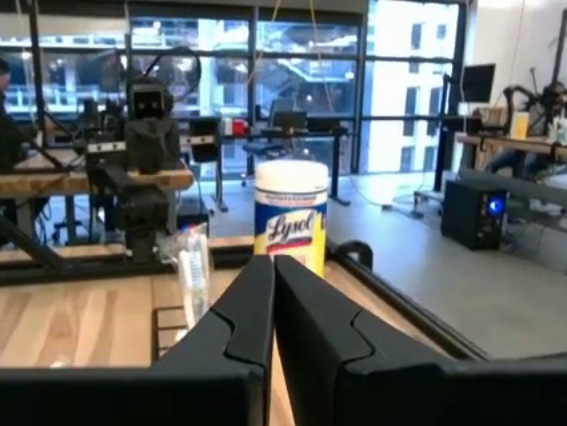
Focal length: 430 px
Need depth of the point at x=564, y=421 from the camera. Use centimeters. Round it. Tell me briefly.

The point at x=564, y=421 lies at roughly 4 centimeters from the camera.

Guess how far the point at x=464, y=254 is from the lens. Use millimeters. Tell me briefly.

The estimated depth of the point at x=464, y=254 from the camera is 3221 millimeters.

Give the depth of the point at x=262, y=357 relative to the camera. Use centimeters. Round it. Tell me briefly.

The point at x=262, y=357 lies at roughly 6 centimeters from the camera.

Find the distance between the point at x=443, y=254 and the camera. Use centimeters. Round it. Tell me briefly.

In camera coordinates, the point at x=443, y=254 has a depth of 323 centimeters.

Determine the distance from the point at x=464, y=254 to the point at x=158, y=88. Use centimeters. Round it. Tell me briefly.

Measured in 3D, the distance from the point at x=464, y=254 to the point at x=158, y=88 is 303 centimeters.

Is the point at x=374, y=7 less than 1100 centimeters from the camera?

yes

